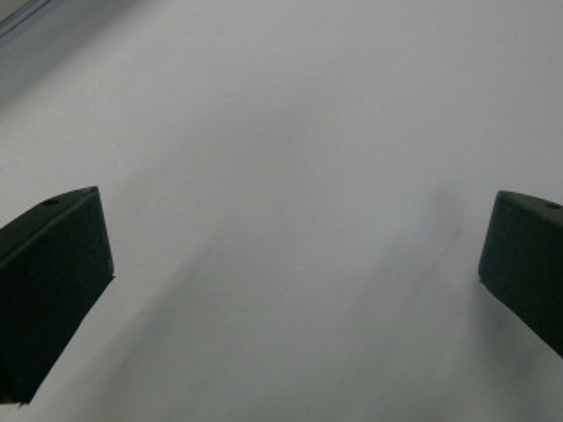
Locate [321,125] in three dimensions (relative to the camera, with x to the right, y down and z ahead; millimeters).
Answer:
(14, -30, 134)

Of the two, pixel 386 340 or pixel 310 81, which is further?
pixel 310 81

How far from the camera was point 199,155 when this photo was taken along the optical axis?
0.441ft

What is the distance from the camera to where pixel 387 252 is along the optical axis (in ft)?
0.374

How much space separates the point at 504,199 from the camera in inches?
3.21

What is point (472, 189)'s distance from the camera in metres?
0.119

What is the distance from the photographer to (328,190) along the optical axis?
0.407ft

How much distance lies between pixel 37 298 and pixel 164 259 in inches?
2.20

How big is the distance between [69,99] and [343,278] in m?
0.130

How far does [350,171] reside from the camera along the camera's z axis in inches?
4.95

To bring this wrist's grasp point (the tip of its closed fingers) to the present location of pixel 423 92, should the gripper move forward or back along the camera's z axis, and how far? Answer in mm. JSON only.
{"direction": "forward", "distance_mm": 23}

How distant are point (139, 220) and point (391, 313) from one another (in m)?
0.085

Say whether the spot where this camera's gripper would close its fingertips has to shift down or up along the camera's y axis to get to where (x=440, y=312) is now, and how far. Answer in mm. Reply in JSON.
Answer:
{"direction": "down", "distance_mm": 26}

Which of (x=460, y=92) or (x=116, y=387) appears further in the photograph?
(x=460, y=92)

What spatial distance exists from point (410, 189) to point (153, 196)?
85 millimetres

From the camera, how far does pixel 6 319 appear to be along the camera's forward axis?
0.191ft

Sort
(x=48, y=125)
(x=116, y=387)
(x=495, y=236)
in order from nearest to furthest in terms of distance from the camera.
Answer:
(x=495, y=236)
(x=116, y=387)
(x=48, y=125)

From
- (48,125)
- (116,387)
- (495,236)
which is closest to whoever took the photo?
(495,236)

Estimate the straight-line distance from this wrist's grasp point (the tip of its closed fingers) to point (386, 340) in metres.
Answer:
0.041

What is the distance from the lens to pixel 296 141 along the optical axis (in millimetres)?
133

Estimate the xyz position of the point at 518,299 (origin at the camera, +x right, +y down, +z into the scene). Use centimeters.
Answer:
(4.9, 1.8, 8.0)

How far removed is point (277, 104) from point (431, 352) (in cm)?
9.5

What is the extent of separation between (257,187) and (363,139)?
1.54 inches

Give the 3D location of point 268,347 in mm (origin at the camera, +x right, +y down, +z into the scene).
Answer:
(-4, 38, 107)

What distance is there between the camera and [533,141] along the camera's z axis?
0.123 meters

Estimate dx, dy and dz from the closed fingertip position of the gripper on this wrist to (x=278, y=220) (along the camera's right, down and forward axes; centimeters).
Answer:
(-0.7, 0.1, 1.0)

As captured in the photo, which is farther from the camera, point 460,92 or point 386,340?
point 460,92
